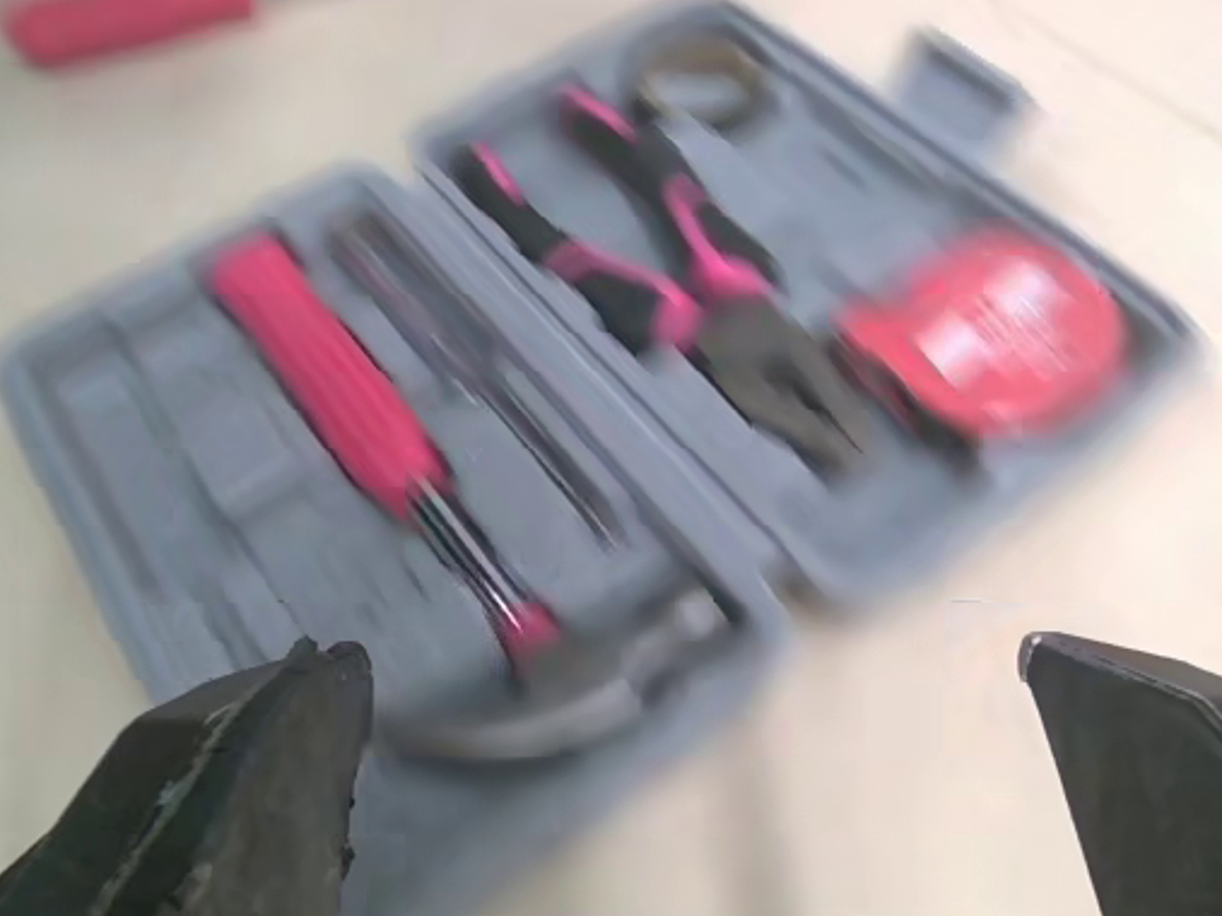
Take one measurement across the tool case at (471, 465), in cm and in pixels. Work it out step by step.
Physical size ≈ 28.8 cm
Edges: (145, 688), (1020, 92)
Size in pixels = √((1020 - 145)² + (688 - 92)²) = 1059 px
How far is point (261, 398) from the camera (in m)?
0.243
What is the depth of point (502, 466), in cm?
22.9
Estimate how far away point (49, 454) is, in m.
0.240
